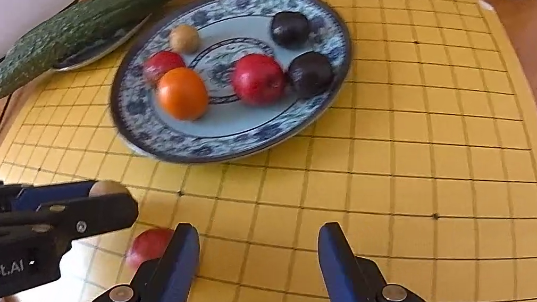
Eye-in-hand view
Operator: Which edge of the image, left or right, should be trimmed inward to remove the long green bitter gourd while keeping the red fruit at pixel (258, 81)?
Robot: left
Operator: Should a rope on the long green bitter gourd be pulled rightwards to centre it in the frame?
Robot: yes
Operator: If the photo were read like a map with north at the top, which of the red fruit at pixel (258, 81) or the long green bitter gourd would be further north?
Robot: the long green bitter gourd
